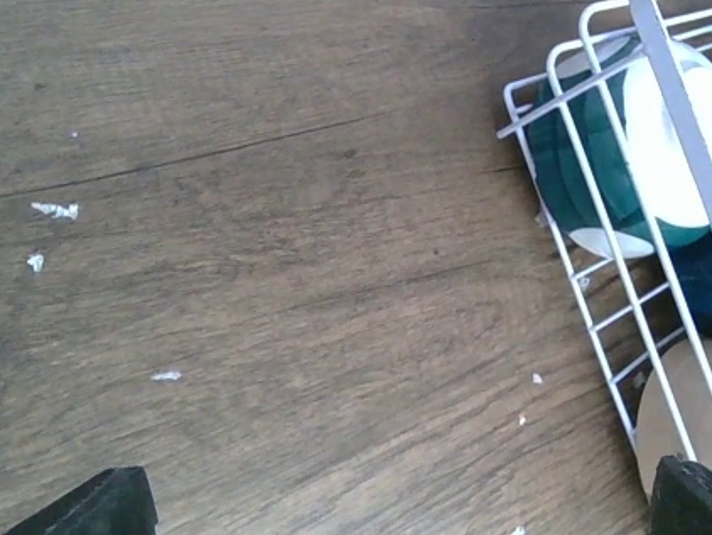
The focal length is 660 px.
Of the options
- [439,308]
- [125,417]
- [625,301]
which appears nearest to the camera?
[125,417]

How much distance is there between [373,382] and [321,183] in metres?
0.090

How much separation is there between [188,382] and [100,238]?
0.202ft

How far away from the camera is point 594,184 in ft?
0.968

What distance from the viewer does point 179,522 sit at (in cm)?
24.4

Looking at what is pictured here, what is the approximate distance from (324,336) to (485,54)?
0.580 ft

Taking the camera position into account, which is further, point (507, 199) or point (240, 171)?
point (507, 199)

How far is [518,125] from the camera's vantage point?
12.76 inches

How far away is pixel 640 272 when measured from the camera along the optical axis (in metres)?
0.378

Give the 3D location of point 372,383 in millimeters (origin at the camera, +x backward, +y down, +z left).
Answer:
(-288, 50, -7)

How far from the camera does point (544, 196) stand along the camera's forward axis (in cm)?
32.7

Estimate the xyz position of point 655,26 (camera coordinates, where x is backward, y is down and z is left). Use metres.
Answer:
(-0.231, -0.088, -0.109)

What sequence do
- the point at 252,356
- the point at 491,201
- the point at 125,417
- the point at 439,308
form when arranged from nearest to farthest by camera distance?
the point at 125,417
the point at 252,356
the point at 439,308
the point at 491,201

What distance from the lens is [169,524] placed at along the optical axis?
242mm

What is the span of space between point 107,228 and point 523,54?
24.0 cm

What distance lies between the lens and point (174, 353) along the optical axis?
0.825 ft

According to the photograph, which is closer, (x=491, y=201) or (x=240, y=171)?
(x=240, y=171)

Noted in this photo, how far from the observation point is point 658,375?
30.0 cm

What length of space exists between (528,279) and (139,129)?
0.200 metres

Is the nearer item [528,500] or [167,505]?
[167,505]

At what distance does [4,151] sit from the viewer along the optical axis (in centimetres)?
23.5

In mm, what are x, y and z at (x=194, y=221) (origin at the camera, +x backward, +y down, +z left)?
(-262, -18, 63)

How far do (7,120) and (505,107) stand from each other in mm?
233
